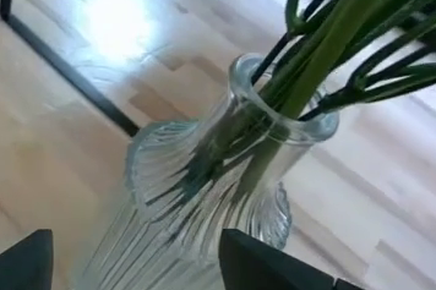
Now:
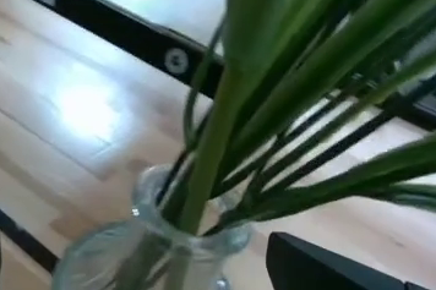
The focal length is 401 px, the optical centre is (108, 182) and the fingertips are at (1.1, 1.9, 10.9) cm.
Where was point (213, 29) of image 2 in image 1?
out of view
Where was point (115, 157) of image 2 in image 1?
[182, 52]
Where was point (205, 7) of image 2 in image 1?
out of view
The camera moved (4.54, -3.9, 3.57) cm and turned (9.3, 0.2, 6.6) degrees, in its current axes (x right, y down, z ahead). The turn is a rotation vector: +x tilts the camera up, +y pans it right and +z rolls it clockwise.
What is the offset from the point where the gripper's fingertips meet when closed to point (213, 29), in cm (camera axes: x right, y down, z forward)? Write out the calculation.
Same point in image 1: out of view, so can't triangulate
Estimated depth ≈ 12.9 cm
Right of the camera = (x − centre x) × depth / focal length = (213 − 108) × 12.9 / 401 = 3.4 cm
Down from the camera = (y − centre y) × depth / focal length = (29 − 182) × 12.9 / 401 = -4.9 cm
From the fingertips = (right, down, depth) − fingertips = (3.4, -4.9, 12.9) − (1.1, 1.9, 10.9) = (2.3, -6.8, 2.0) cm
Would the fingertips close on that exact spot? no
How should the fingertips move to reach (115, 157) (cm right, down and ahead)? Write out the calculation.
Same point in image 1: (182, 52)
Lens distortion: small
Corrected for the turn = (182, 52) rotated by (-9.3, -0.2, -6.6) degrees = (167, 114)
Disparity in x = 167 − 115 = 52 px
Pixels from centre = 167 − 108 = 59 px
Depth = (focal length × move right − pixels from centre × move ahead) / disparity = (401 × 4.54 − 59 × 3.57) / 52 = (1820.54 − 210.63) / 52 = 1609.91 / 52 = 31.0 cm
Right of the camera = (x − centre x) × depth / focal length = (115 − 108) × 31.0 / 401 = 0.5 cm
Down from the camera = (y − centre y) × depth / focal length = (157 − 182) × 31.0 / 401 = -1.9 cm
From the fingertips = (right, down, depth) − fingertips = (0.5, -1.9, 31.0) − (1.1, 1.9, 10.9) = (-0.6, -3.8, 20.1) cm
Would the fingertips close on that exact spot? no
